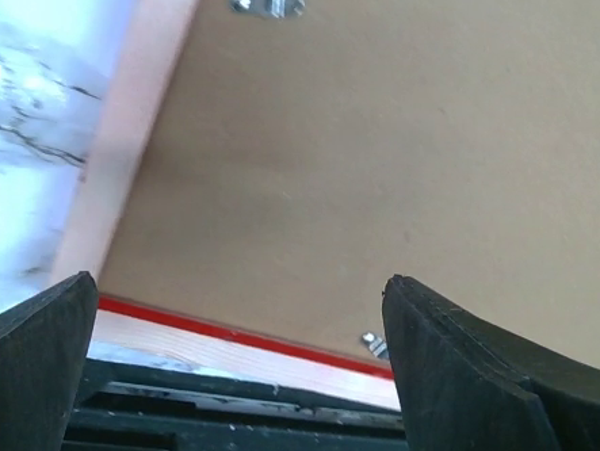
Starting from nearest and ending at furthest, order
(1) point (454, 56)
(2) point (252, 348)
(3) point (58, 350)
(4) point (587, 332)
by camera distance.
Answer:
(3) point (58, 350)
(1) point (454, 56)
(2) point (252, 348)
(4) point (587, 332)

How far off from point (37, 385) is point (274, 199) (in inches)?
4.65

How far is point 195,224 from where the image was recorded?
20.4cm

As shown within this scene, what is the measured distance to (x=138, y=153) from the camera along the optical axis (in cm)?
18.6

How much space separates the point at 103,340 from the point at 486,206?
171 mm

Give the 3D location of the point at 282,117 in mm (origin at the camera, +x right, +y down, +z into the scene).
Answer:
(-7, -39, 192)

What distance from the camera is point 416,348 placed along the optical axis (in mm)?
121

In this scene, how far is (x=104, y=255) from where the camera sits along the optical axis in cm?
20.2

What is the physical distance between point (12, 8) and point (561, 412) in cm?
17.5

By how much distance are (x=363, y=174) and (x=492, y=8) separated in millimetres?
73

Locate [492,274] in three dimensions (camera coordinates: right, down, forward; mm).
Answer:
(87, 22, 248)

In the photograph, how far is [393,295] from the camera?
142 mm

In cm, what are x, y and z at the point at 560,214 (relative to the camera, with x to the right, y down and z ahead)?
(11.4, -0.5, 24.0)

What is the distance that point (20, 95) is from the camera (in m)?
0.17

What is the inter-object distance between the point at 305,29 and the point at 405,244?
9.9 centimetres

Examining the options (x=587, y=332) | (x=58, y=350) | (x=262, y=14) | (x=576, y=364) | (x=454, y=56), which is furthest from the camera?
(x=587, y=332)

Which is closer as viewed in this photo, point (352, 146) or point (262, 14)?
point (262, 14)

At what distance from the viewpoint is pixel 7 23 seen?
15.8cm

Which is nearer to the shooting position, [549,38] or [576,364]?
[576,364]

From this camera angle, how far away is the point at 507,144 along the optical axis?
217 mm

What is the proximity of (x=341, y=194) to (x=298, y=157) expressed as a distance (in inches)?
0.95

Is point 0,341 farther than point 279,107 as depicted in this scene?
No

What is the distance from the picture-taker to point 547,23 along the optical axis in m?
0.20
